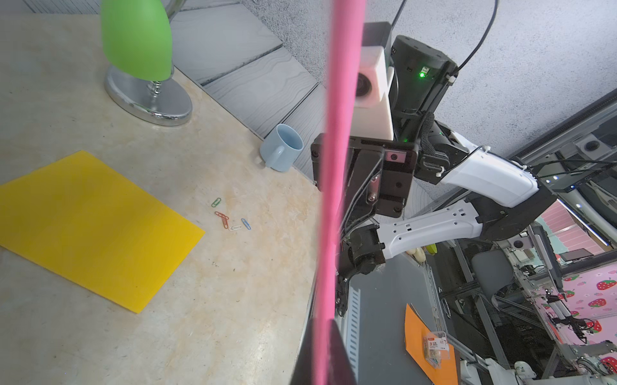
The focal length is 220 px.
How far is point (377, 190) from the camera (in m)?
0.202
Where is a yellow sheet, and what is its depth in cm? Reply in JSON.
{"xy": [82, 222], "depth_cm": 28.4}
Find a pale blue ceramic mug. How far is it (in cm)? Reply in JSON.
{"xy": [281, 147], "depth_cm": 55.3}
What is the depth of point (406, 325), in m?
0.628
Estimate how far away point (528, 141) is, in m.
0.608
